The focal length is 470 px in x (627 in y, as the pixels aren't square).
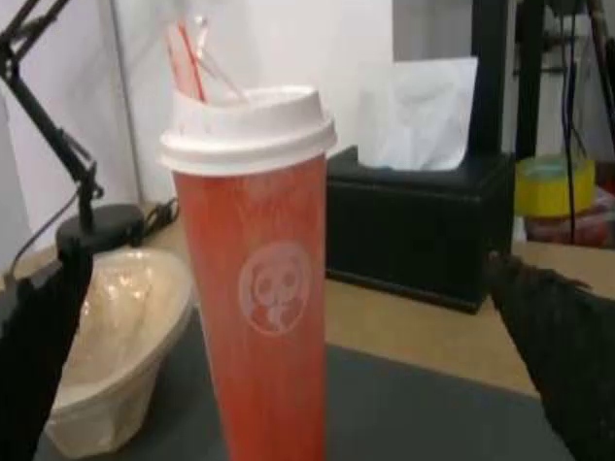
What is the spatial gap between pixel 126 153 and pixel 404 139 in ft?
1.935

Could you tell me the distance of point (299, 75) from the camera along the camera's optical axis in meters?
0.711

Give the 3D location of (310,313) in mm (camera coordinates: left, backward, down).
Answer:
(-1, -243, 32)

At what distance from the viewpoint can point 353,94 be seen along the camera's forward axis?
0.676m

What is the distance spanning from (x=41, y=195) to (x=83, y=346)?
808mm

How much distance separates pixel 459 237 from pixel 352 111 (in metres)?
0.265

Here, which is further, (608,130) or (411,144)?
(608,130)

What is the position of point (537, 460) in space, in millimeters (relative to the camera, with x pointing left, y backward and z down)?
(-146, -315, 111)

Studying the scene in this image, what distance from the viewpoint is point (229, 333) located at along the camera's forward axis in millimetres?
232

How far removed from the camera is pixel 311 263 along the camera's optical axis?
23.5cm

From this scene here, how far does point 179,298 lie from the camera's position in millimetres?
395

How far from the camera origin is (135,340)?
16.58 inches

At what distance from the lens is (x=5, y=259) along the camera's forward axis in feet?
3.492

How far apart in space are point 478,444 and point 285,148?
0.723 feet

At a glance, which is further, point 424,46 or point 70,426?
point 424,46

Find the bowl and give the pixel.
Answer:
(119, 348)

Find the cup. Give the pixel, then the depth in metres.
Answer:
(264, 302), 0.225 metres

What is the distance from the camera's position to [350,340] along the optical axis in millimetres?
452

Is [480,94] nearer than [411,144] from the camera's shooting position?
No
